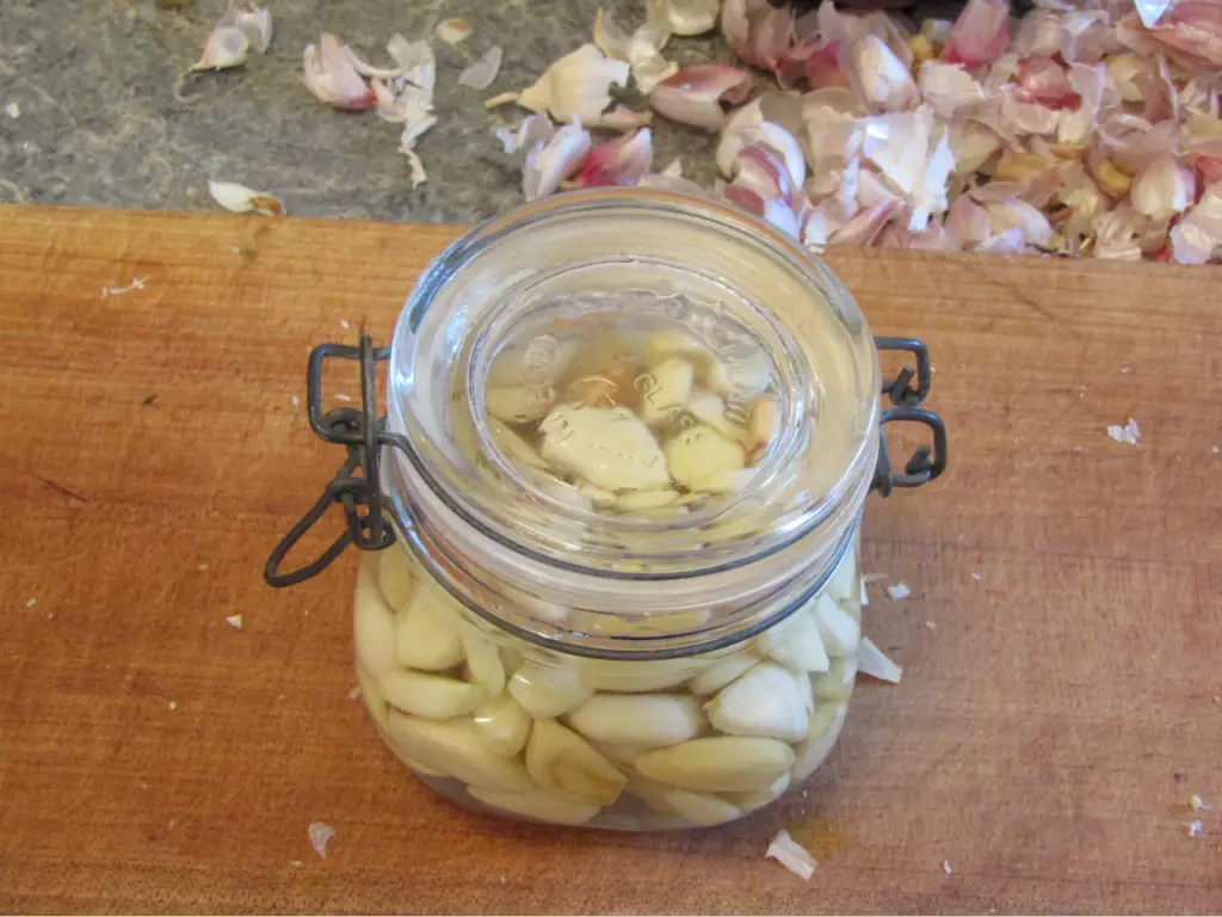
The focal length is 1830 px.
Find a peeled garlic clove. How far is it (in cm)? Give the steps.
Position in the image: (718, 763)
Edges: (637, 767), (792, 761)
Apparent span = √((792 - 637)² + (767 - 761)²) = 155 px
Actual span ≈ 3.1 cm
Distance from the camera = focal length × actual span / apparent span = 1830 × 3.1 / 155 = 36.6 cm
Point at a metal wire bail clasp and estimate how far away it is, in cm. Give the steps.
Position in the image: (351, 473)
Edges: (323, 568), (363, 334)
Apparent span = √((363 - 323)² + (568 - 334)²) = 237 px
Actual span ≈ 4.5 cm
Distance from the camera = focal length × actual span / apparent span = 1830 × 4.5 / 237 = 34.7 cm
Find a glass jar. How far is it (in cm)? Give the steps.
Position in the image: (616, 512)
Edges: (572, 820), (660, 195)
Apparent span = √((660 - 572)² + (820 - 195)²) = 631 px
Actual span ≈ 12.4 cm
Distance from the camera = focal length × actual span / apparent span = 1830 × 12.4 / 631 = 36.0 cm
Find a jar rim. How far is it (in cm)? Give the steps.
Position in the image: (519, 518)
Edges: (392, 405), (878, 383)
Apparent span = √((878 - 392)² + (405 - 383)²) = 486 px
Actual span ≈ 9.3 cm
Distance from the camera = focal length × actual span / apparent span = 1830 × 9.3 / 486 = 35.0 cm
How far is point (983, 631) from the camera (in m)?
0.43
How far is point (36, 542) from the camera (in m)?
0.43
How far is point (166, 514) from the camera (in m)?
0.43
